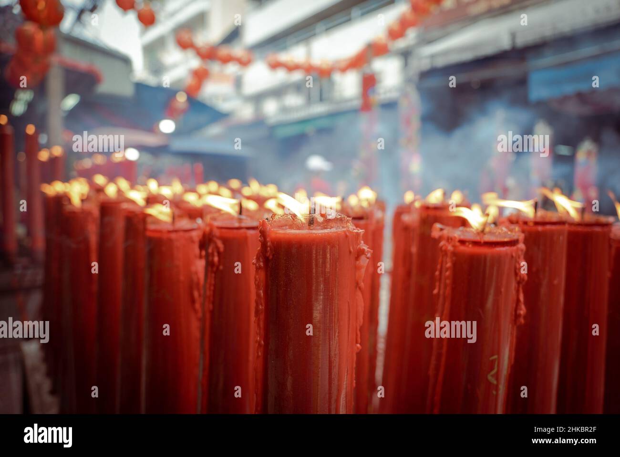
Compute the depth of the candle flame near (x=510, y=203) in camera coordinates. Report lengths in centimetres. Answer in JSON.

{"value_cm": 60.5}

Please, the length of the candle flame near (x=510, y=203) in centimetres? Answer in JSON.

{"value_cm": 6.3}

